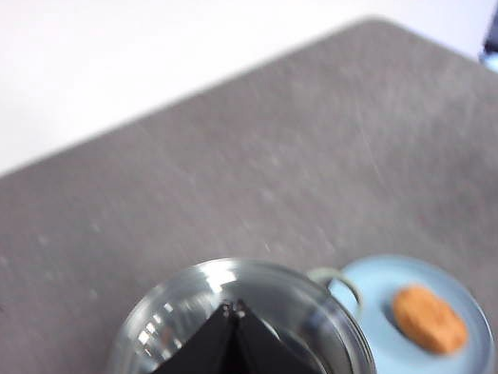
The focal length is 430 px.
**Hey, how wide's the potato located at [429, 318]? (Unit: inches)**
2.6

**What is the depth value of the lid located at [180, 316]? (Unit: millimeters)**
462

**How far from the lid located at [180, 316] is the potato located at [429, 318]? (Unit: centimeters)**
29.6

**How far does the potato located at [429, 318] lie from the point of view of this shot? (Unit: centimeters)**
51.7

